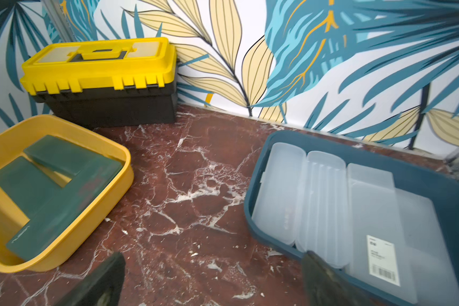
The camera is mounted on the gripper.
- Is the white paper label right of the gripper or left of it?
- right
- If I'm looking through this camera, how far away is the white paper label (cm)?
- 25.6 cm
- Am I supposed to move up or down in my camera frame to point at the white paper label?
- down
